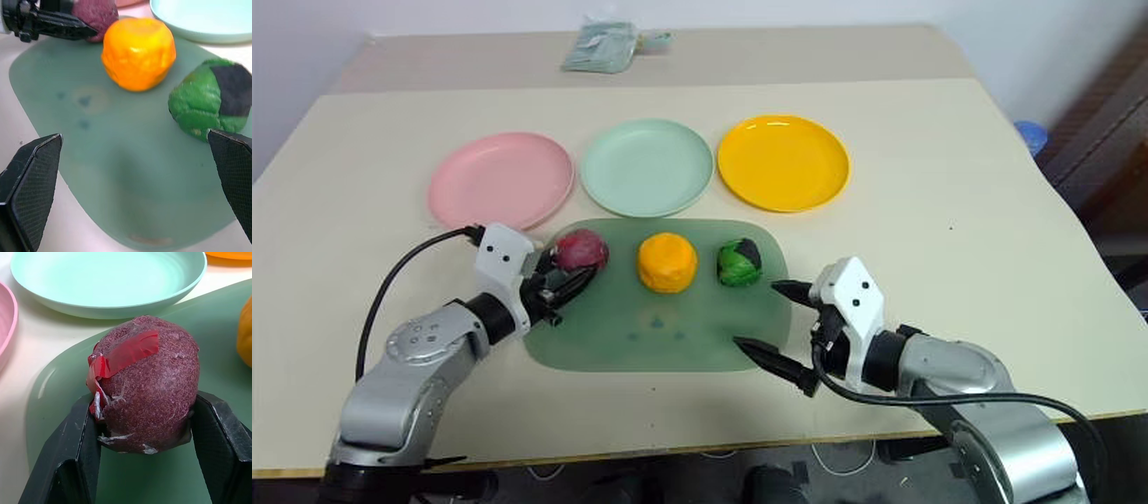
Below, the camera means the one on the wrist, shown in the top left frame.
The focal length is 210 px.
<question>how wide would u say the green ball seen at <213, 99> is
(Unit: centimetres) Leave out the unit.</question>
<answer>6.3</answer>
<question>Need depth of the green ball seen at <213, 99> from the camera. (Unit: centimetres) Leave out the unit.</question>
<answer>14.2</answer>
